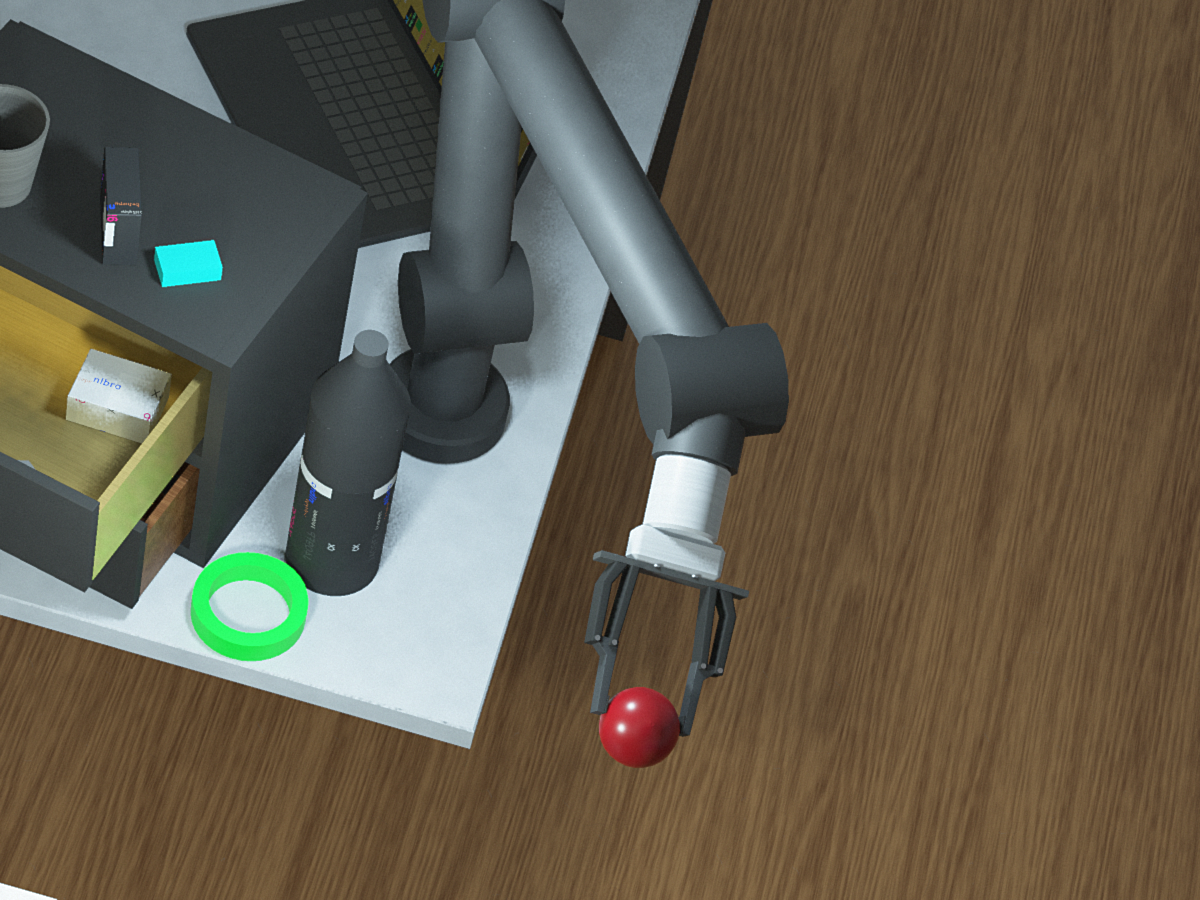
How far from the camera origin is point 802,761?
13.943 feet

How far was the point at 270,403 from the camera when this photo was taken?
3.325 m

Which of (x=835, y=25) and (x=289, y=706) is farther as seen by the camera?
(x=835, y=25)

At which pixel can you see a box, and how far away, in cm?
(118,396), 323.8 cm

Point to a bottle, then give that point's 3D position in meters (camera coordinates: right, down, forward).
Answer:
(348, 470), at (-0.221, 0.018, 3.234)

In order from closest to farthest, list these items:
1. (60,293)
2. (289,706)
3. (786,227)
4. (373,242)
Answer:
(60,293), (373,242), (289,706), (786,227)

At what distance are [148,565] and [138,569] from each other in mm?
33

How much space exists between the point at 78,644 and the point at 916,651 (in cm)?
99.0

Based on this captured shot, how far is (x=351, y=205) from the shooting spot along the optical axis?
3291mm

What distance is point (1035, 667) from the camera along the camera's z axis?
439.2 cm

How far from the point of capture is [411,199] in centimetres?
368.4

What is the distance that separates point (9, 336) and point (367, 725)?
3.299 ft

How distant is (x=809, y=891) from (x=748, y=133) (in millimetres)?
1172

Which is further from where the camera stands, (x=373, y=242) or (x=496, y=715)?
(x=496, y=715)

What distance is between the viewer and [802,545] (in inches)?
175.16

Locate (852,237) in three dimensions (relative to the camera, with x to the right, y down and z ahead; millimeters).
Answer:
(329, -277, 4783)

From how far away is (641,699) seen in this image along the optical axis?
9.872 ft

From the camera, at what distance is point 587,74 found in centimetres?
315.4

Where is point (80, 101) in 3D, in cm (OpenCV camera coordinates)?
(-46.9, -31.4, 331.6)
